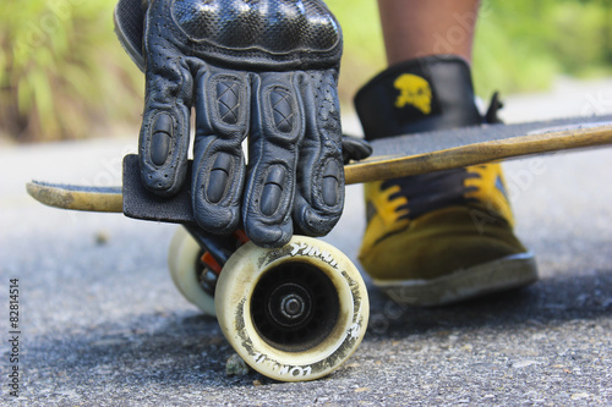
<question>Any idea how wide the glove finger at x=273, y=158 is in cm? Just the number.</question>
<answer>2.4</answer>
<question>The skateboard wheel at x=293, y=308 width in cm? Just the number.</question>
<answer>7.2</answer>
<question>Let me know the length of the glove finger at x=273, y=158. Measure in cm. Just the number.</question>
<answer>8.6</answer>
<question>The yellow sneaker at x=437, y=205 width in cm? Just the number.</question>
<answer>8.4</answer>
